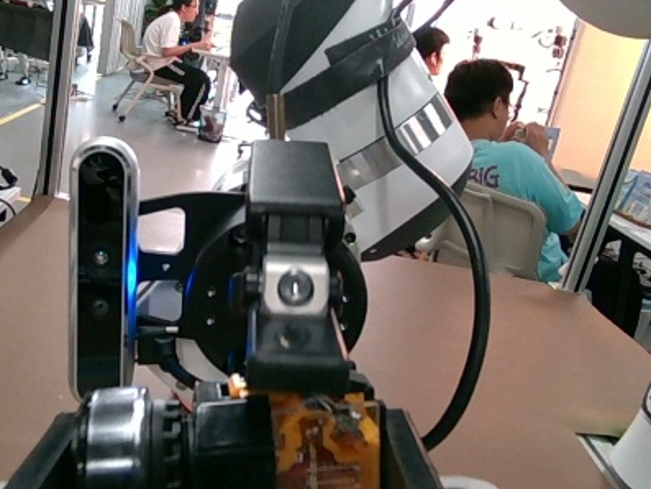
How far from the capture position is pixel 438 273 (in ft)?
4.934

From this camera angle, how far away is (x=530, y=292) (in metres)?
1.529

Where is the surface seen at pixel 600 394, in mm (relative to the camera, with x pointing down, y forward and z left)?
(245, 1104, -452)

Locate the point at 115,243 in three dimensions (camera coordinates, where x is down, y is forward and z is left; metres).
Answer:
(0.000, 0.265, 0.089)

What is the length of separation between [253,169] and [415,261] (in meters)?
1.376

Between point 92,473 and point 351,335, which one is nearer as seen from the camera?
point 92,473

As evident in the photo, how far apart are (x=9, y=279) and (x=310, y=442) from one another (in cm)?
96.9

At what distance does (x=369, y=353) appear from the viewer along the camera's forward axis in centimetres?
104.6

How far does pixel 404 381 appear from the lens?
0.986 meters

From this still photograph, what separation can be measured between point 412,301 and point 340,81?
3.138ft

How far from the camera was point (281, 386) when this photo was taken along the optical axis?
0.466ft

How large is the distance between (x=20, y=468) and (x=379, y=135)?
0.993 feet

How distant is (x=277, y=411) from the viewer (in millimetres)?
141

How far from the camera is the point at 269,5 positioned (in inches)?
14.93

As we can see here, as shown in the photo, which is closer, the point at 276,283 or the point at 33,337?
the point at 276,283

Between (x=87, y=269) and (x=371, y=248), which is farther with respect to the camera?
(x=371, y=248)

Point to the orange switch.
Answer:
(323, 471)

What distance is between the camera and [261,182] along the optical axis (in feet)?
0.604
